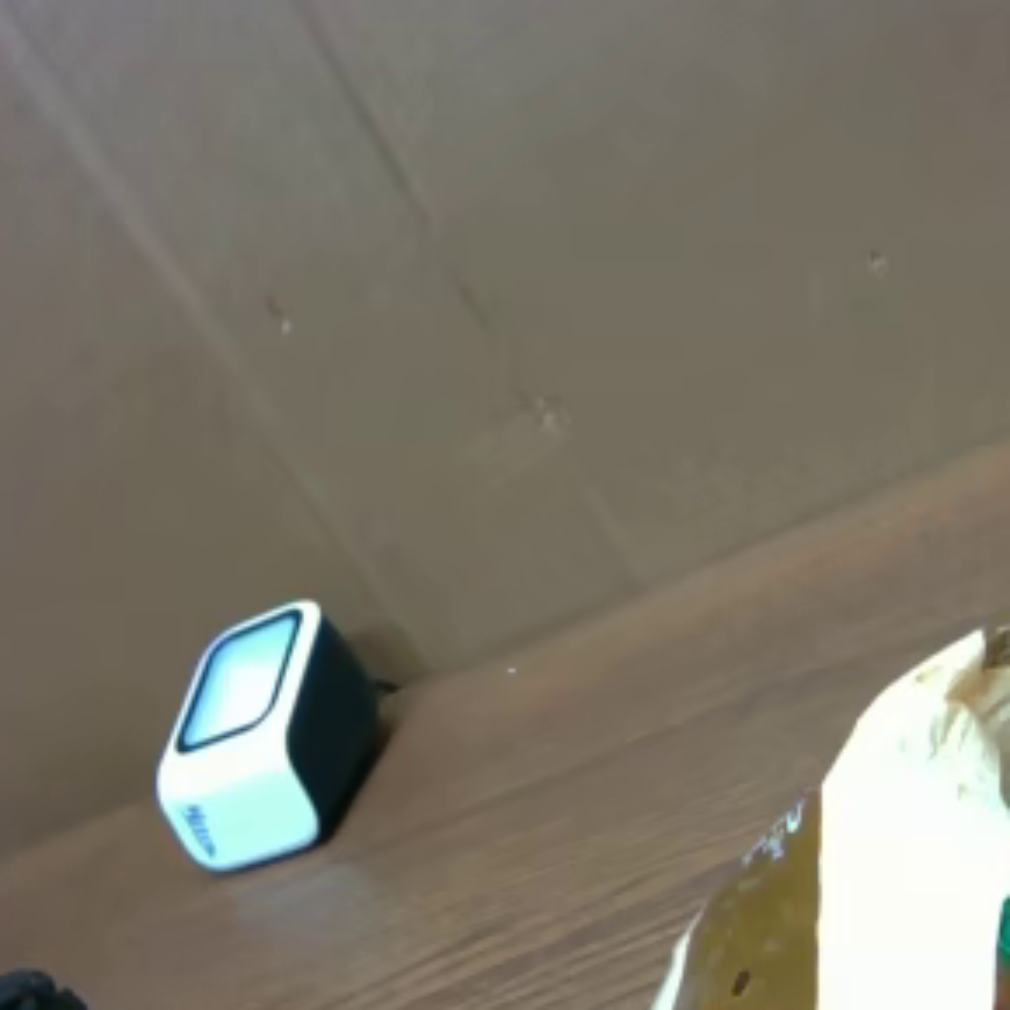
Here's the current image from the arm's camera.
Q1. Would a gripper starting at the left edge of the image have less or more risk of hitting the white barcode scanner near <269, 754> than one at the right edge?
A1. more

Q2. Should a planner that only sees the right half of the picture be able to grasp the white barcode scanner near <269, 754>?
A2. no

